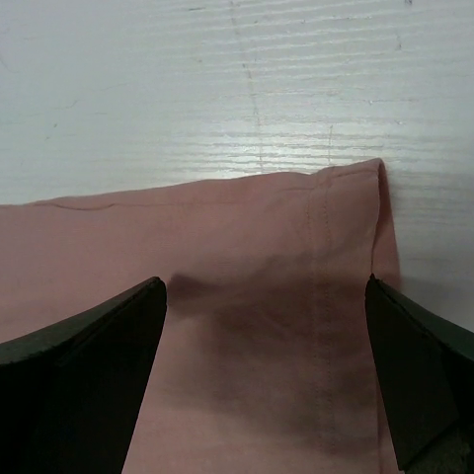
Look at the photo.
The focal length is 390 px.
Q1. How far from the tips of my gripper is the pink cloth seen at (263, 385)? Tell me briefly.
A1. The pink cloth seen at (263, 385) sits 5.7 centimetres from the gripper's fingertips.

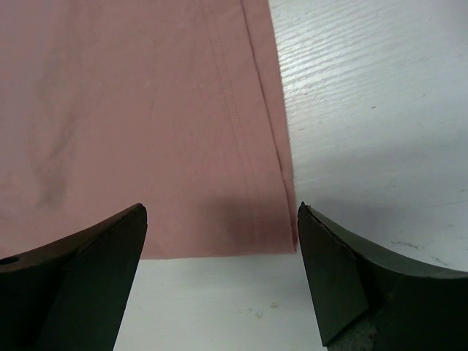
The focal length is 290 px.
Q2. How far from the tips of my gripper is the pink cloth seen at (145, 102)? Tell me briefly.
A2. The pink cloth seen at (145, 102) sits 11.4 centimetres from the gripper's fingertips.

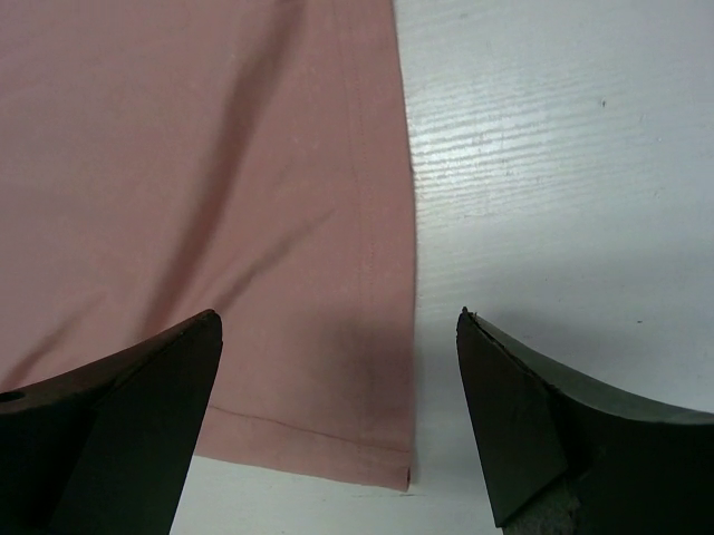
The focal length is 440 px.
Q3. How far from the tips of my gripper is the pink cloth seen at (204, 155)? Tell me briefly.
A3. The pink cloth seen at (204, 155) sits 12.7 centimetres from the gripper's fingertips.

